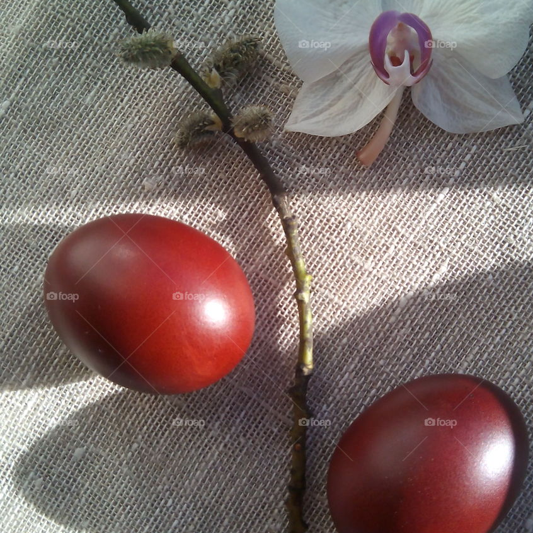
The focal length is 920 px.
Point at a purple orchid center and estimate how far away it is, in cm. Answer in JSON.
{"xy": [400, 48], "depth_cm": 25.8}
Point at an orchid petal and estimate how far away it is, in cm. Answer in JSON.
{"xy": [327, 6], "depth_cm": 26.4}
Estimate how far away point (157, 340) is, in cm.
23.7
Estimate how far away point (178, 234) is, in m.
0.247
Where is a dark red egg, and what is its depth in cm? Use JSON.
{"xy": [149, 302], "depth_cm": 23.6}
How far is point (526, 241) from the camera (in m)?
0.275
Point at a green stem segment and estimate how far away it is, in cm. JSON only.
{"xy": [292, 253], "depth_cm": 26.3}
